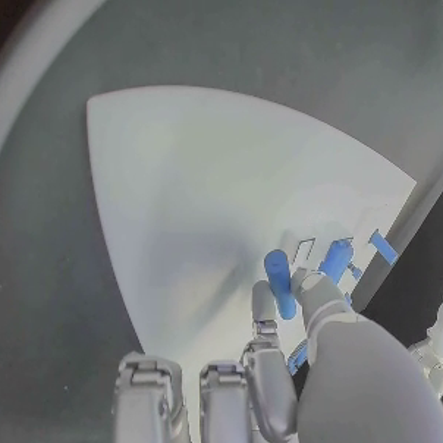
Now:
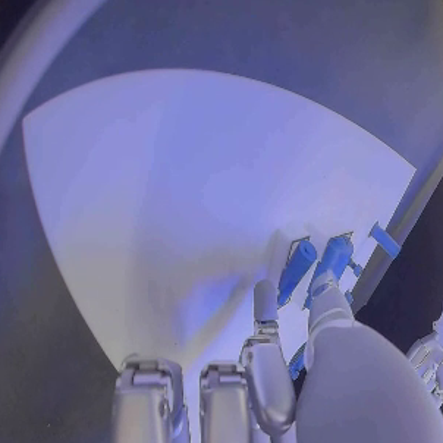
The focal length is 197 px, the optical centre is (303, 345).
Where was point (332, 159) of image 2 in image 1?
[338, 171]
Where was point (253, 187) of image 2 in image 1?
[271, 192]
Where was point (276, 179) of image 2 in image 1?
[290, 187]
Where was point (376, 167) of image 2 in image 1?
[377, 180]
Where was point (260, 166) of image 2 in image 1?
[278, 175]
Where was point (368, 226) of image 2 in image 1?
[369, 233]
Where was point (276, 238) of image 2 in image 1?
[285, 237]
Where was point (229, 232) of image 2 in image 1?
[248, 228]
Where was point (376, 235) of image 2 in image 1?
[376, 242]
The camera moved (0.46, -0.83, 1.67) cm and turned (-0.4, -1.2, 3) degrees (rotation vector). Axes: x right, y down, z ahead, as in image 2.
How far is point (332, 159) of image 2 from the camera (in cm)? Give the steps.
Match in image 1: (338, 171)
Lens distortion: too large to triangulate
Estimated depth ~ 10.7 cm
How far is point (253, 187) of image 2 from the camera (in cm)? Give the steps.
Match in image 1: (271, 192)
Lens distortion: too large to triangulate
Estimated depth ~ 8.2 cm
